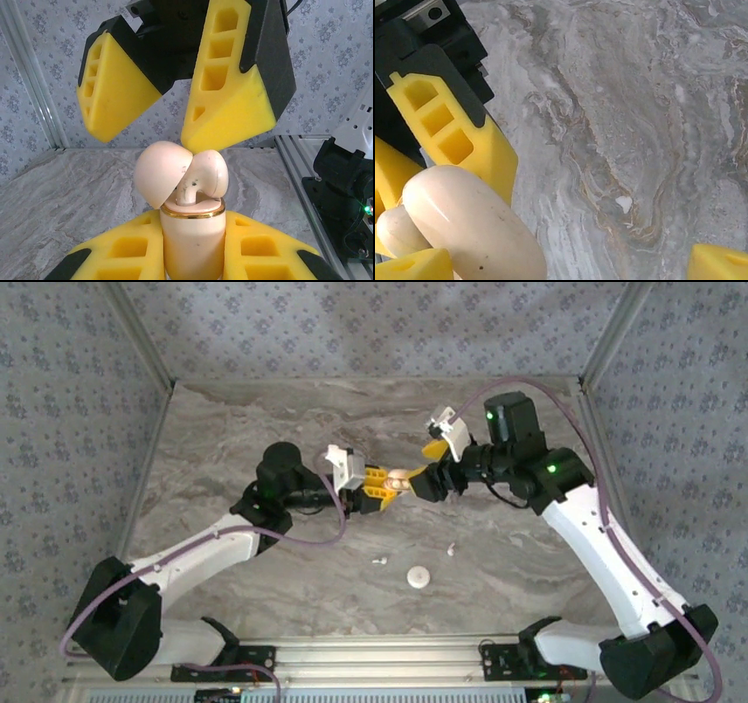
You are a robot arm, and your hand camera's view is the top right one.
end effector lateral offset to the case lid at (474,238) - Left by 0.026 m
